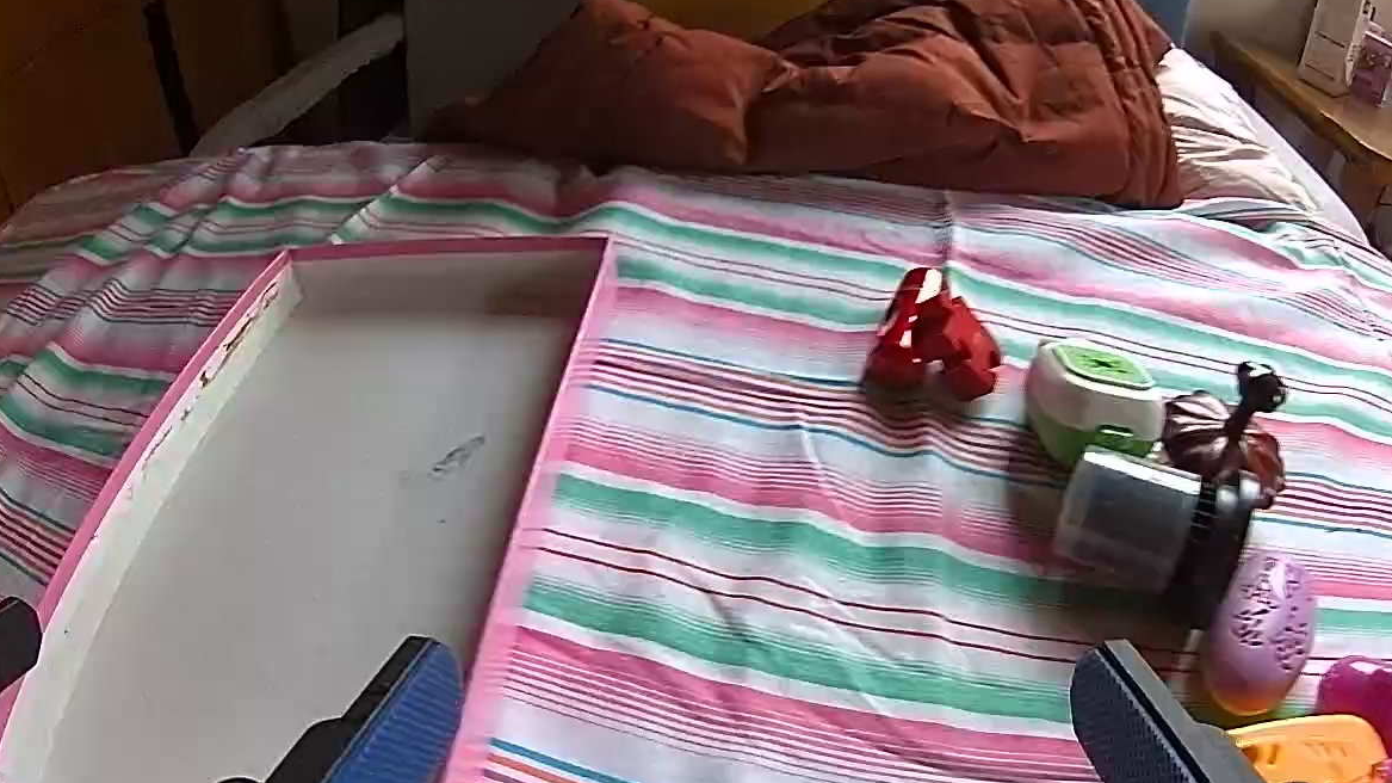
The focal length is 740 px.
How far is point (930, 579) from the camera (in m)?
0.237
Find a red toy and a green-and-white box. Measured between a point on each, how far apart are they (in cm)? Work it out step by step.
Red toy: at (933, 333), depth ≈ 29.0 cm
Green-and-white box: at (1094, 399), depth ≈ 24.7 cm
Offset in the image plane ≈ 5.8 cm
Depth offset = 29.0 − 24.7 = 4.3 cm
Total distance = √(offset in the image plane² + depth offset²) = √(5.8² + 4.3²) = 7.2 cm
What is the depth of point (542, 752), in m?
0.186
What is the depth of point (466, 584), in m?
0.221
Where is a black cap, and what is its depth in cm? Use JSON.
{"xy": [1214, 555], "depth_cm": 20.2}
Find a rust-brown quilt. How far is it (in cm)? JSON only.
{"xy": [951, 71], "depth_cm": 42.7}
